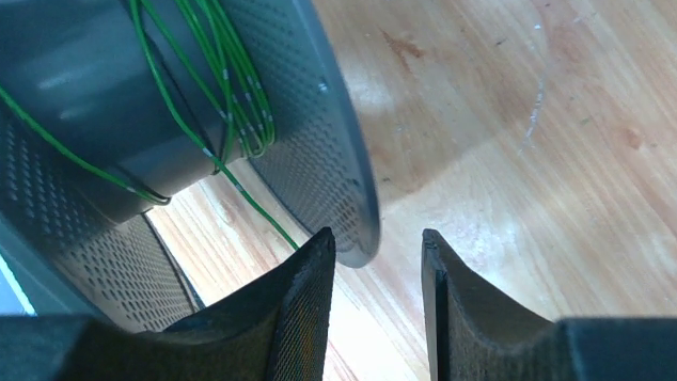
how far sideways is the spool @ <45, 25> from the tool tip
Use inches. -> Left 3.7 in.
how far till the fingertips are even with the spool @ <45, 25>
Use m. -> 0.035 m.
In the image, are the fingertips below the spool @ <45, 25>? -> Yes.
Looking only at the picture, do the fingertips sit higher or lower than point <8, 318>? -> Higher.
